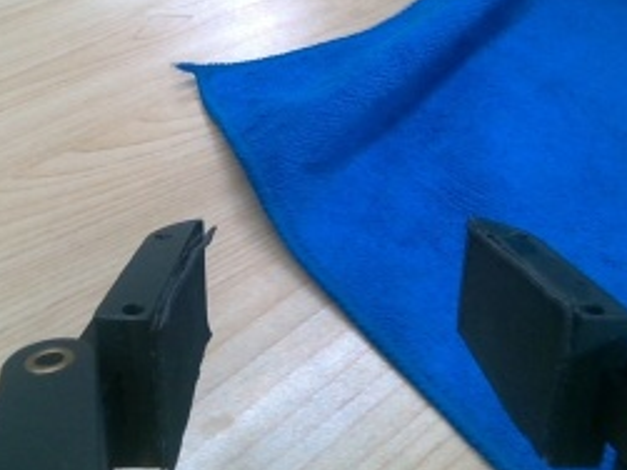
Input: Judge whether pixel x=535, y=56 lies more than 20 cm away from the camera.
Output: yes
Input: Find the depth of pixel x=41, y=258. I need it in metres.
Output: Roughly 0.181 m.
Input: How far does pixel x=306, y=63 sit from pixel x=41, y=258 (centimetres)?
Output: I'd say 14.1 cm.
